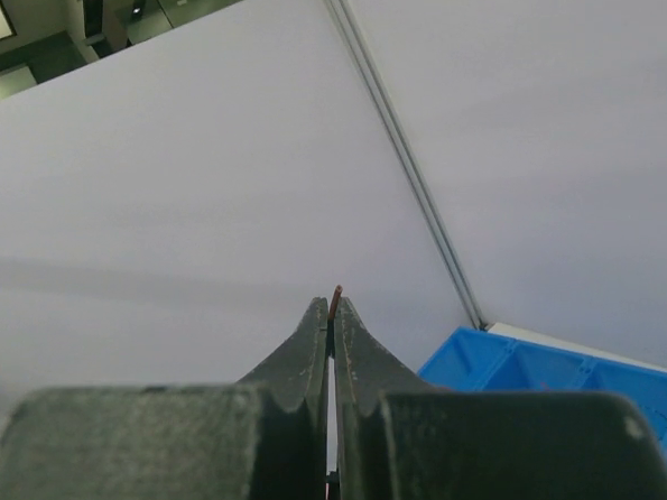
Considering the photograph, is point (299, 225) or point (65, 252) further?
point (299, 225)

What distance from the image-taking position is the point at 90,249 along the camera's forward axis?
0.727 metres

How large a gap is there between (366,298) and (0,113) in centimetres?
74.8

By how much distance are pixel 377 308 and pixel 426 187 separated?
1.024 feet

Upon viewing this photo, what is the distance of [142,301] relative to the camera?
2.543 ft

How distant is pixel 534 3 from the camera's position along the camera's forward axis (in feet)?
2.021

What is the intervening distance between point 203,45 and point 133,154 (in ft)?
0.764

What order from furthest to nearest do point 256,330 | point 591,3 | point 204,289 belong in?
point 256,330, point 204,289, point 591,3

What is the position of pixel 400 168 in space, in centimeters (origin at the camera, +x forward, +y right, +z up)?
(102.4, 15.7, 19.0)

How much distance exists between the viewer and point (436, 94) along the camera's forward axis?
853 mm

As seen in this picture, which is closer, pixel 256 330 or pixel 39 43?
pixel 256 330

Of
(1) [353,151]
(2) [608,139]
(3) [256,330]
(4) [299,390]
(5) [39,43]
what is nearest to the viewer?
(4) [299,390]

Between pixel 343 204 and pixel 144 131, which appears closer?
pixel 144 131

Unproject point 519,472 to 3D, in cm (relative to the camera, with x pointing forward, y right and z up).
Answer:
(2.9, 1.3, -1.5)

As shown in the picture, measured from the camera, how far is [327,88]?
0.909 metres

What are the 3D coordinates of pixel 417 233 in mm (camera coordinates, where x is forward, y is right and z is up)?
(1070, 206, 40)

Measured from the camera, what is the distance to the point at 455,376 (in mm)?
994

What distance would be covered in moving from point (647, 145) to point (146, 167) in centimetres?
78.0

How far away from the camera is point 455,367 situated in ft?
3.260

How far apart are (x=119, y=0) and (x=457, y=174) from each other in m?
2.432

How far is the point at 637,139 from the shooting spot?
2.015 ft

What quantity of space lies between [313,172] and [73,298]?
0.498 meters

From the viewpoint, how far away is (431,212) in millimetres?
1070
